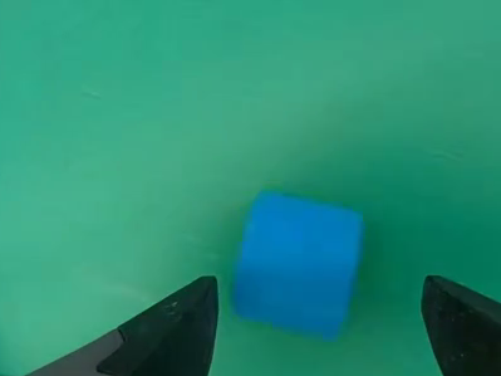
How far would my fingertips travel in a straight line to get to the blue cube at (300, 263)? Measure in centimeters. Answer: It's 1.2 centimeters.
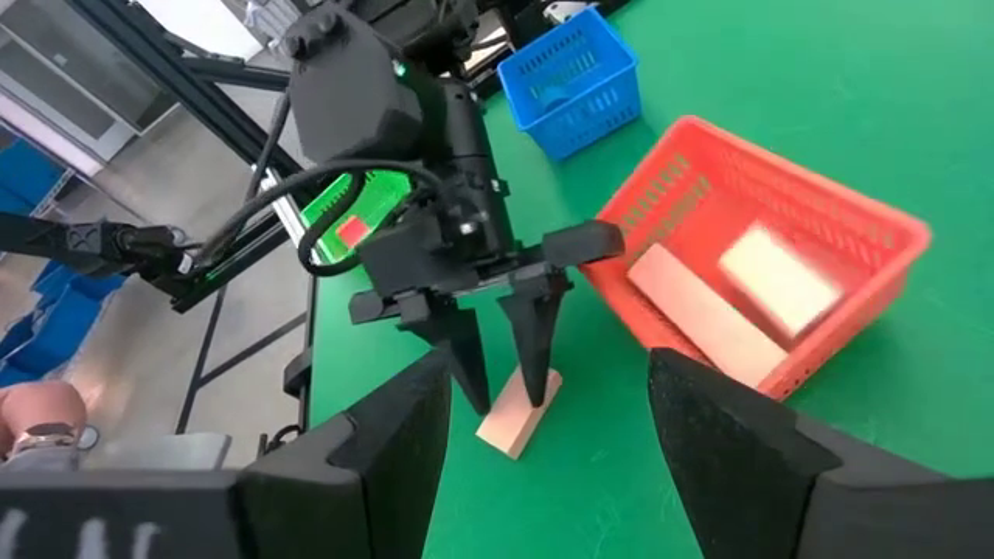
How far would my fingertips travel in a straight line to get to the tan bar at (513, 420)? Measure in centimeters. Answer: It's 22.2 centimeters.
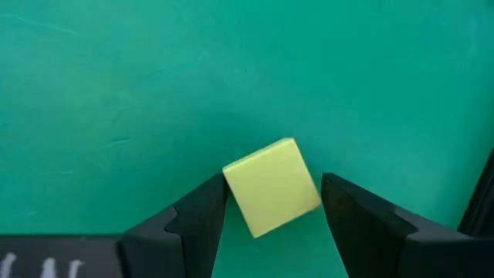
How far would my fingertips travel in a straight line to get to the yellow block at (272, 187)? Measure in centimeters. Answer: It's 1.4 centimeters.
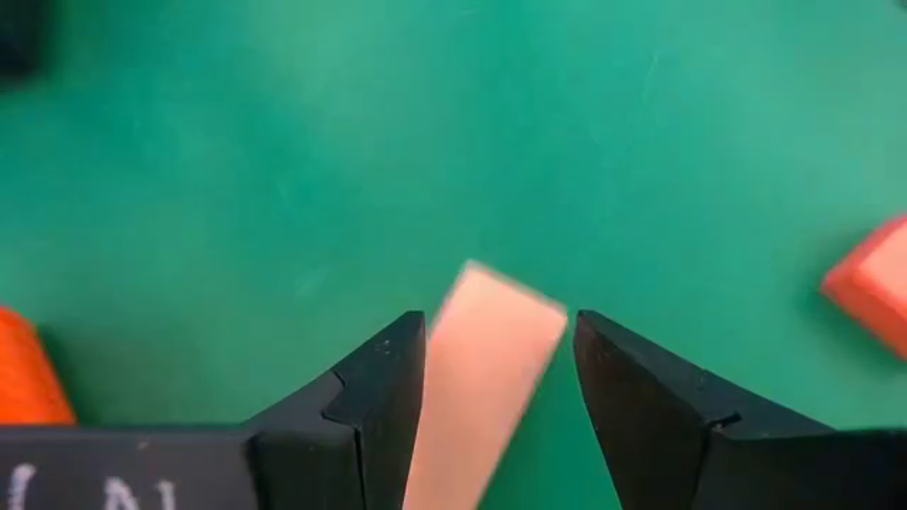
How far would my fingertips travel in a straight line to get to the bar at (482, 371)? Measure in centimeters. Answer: It's 0.9 centimeters.
